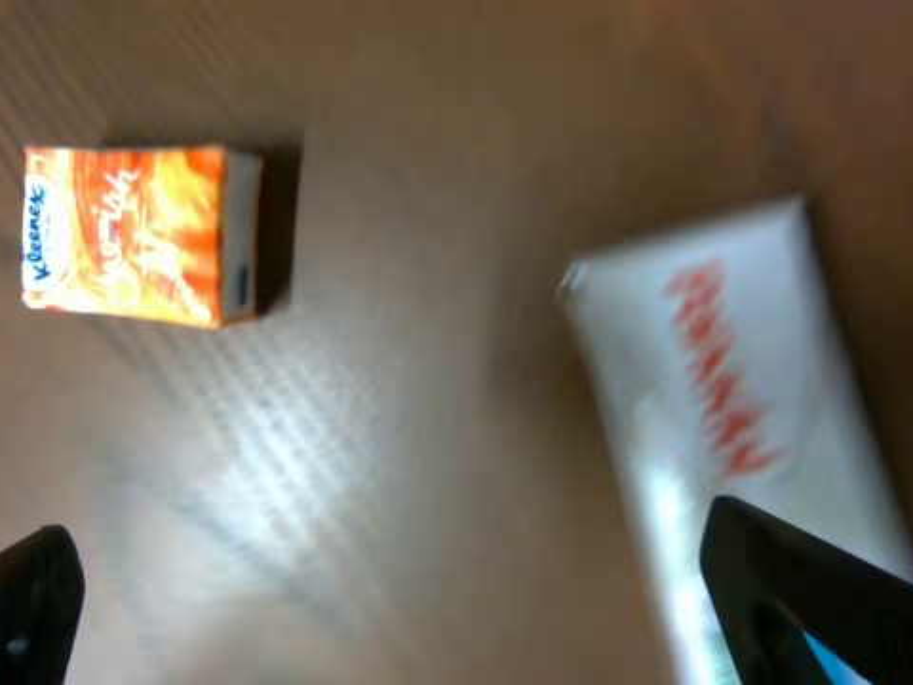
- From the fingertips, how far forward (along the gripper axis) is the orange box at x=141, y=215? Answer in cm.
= 10.5
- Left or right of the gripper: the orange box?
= left
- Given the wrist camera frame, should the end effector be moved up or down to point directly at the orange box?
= up
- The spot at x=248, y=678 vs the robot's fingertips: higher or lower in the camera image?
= lower
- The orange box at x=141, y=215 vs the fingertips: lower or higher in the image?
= higher
